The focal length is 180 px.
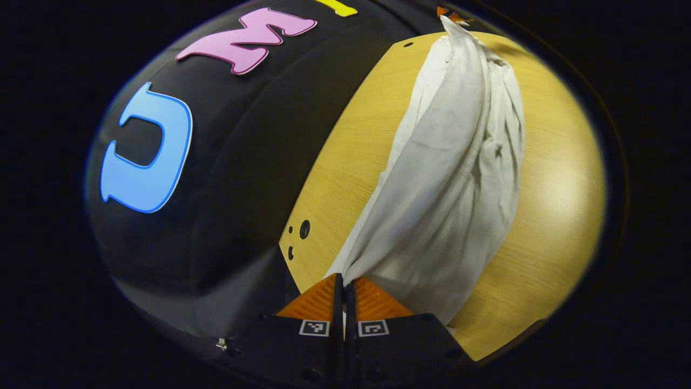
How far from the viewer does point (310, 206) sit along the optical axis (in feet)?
1.470

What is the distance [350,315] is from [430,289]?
100 mm

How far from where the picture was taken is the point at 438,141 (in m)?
0.165

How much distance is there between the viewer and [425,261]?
0.482 feet

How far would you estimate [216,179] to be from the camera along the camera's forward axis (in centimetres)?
31.9

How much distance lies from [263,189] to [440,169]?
0.417 meters

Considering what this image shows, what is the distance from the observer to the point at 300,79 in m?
0.335

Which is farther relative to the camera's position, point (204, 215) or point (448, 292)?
point (204, 215)

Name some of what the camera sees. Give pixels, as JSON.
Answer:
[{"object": "wooden desk", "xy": [550, 216]}]

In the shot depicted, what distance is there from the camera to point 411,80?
314 mm

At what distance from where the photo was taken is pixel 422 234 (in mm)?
151

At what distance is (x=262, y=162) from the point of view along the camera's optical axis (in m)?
0.391

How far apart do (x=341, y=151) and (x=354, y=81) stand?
0.306 meters

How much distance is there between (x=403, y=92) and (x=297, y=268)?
558 mm

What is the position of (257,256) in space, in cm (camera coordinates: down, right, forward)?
(22.3, -28.6, 48.8)

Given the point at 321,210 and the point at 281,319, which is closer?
the point at 281,319

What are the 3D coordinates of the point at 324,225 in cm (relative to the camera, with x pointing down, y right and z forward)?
(6.9, -4.5, 37.3)

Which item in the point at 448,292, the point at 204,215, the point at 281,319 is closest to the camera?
the point at 281,319
